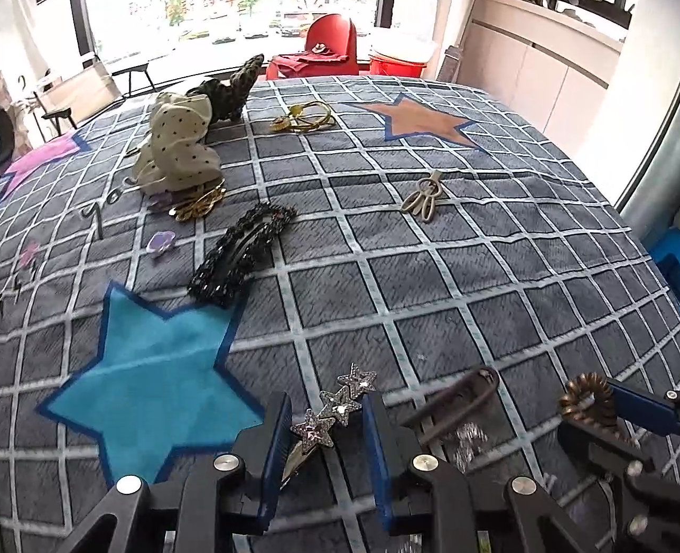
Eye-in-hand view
**Question:** Which of these two is further from the camera: the surface at (151,269), the surface at (233,125)?
**Answer:** It would be the surface at (233,125).

**Question:** Which of these two is further from the camera: the surface at (520,441), the surface at (482,172)?
**Answer:** It would be the surface at (482,172).

**Question:** Which of these two is further from the camera: the surface at (423,142), the surface at (501,513)?
**Answer:** It would be the surface at (423,142).

**Question:** distance the surface at (501,513) and the surface at (423,142)
Give it in mm.
**Answer:** Roughly 286 mm.

**Question:** Where along the depth axis is the surface at (223,356), counting from the camera? Give it in mm.
**Answer:** Somewhere near 135 mm.

